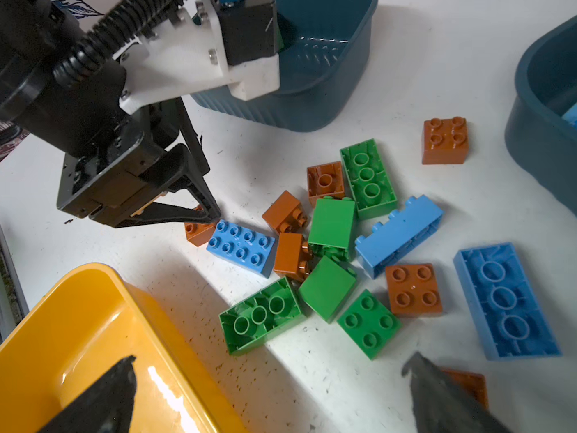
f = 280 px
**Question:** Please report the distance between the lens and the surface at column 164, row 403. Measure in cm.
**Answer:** It's 22.8 cm away.

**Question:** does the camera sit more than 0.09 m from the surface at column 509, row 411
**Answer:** Yes

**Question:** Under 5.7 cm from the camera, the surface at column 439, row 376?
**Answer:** No

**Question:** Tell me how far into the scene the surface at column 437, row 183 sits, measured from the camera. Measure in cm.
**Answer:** Around 24.6 cm.

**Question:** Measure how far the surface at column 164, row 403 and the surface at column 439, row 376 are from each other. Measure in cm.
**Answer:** Close to 23.1 cm.

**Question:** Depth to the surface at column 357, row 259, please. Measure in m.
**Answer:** The surface at column 357, row 259 sits about 0.237 m away.

